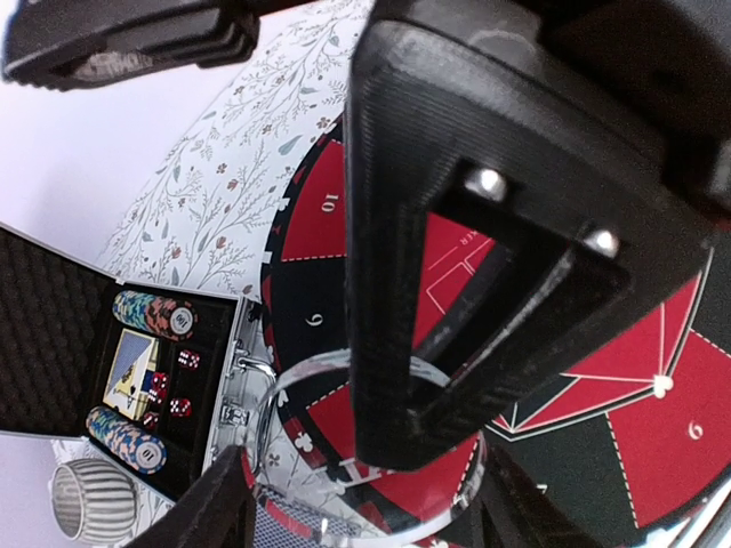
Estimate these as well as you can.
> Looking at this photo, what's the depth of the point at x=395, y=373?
2.8 in
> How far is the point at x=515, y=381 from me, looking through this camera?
2.7 in
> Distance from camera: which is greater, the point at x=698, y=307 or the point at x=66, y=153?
The point at x=66, y=153
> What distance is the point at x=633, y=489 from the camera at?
7.3 in
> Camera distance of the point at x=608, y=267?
2.3 in
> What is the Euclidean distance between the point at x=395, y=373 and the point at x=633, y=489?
9.6 in
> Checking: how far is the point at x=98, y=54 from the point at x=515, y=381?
4.4 in
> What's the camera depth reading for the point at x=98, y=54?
2.5 in
